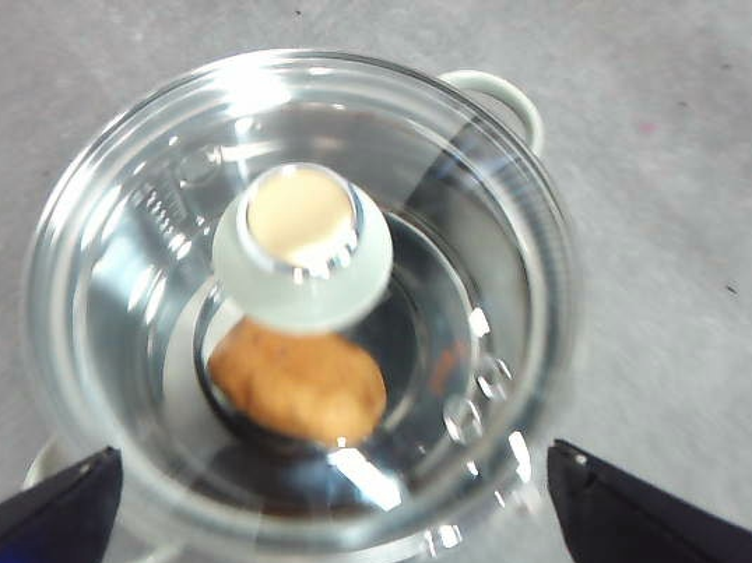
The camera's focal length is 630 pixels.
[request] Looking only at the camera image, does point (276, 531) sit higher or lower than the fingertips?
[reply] lower
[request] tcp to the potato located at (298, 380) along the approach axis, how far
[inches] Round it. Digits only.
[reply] 7
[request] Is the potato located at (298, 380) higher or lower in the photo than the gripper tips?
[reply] higher
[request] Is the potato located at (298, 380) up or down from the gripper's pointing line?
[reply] down
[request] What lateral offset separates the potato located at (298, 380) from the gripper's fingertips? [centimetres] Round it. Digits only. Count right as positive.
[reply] -2
